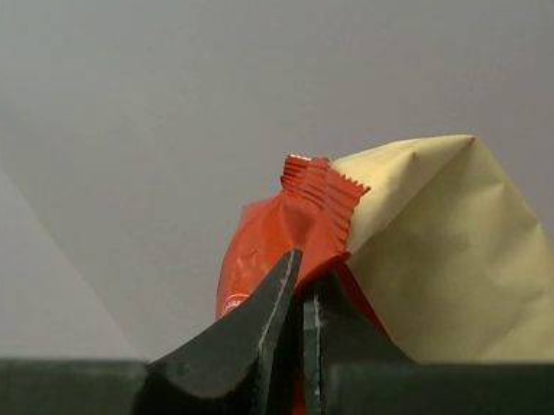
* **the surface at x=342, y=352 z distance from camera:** 8.3 cm
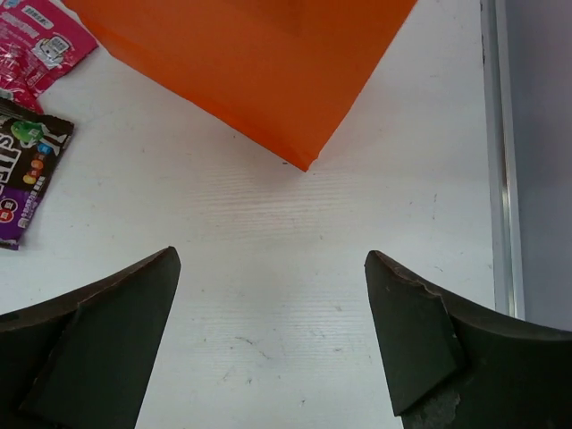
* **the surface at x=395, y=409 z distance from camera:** 11.2 cm
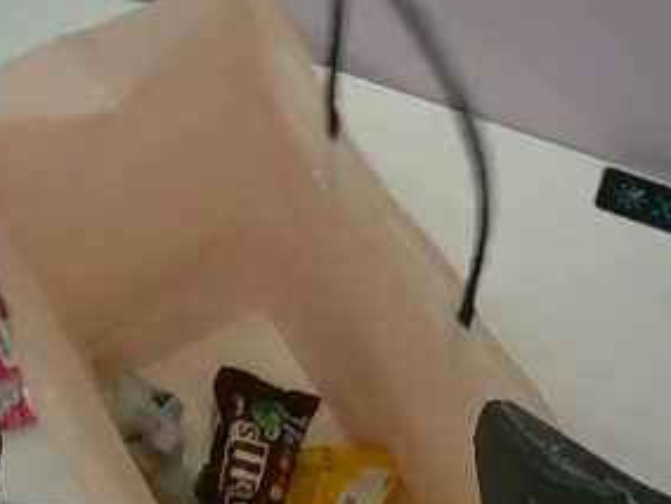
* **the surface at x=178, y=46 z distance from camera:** 32.1 cm
